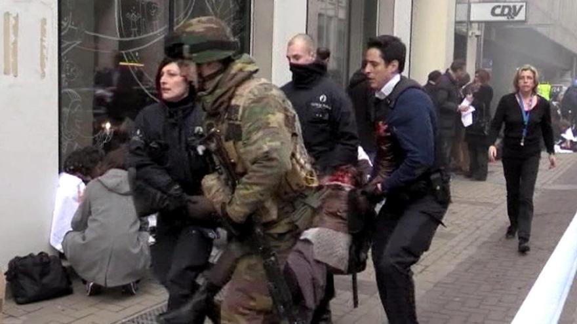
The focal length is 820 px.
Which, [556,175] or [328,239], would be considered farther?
[556,175]

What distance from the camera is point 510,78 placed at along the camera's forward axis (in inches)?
1190

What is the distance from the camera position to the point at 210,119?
140 inches

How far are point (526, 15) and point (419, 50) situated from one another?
7.41ft

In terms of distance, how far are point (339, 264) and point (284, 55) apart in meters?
6.07

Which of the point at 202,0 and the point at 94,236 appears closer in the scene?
the point at 94,236

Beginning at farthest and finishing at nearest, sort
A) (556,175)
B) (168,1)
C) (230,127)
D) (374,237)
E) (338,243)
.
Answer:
1. (556,175)
2. (168,1)
3. (374,237)
4. (338,243)
5. (230,127)

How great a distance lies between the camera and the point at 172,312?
3.66 m

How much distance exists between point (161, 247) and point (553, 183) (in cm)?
1034

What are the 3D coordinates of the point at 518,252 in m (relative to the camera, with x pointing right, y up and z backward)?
(2.27, -0.90, -8.07)

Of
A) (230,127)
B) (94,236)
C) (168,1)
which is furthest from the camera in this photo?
(168,1)

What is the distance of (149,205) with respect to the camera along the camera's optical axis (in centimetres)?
459

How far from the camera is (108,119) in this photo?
26.0ft

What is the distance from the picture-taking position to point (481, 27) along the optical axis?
816 inches

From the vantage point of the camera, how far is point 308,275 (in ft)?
12.2

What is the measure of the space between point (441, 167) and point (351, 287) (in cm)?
203

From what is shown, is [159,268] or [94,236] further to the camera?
[94,236]

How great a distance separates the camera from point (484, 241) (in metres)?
8.66

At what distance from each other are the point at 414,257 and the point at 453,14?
1286cm

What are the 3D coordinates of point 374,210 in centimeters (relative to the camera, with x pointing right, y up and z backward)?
(52, -29, -494)

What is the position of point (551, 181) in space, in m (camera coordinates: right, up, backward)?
(4.49, -0.34, -14.00)

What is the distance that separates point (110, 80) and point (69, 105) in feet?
2.46

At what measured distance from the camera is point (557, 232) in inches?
360
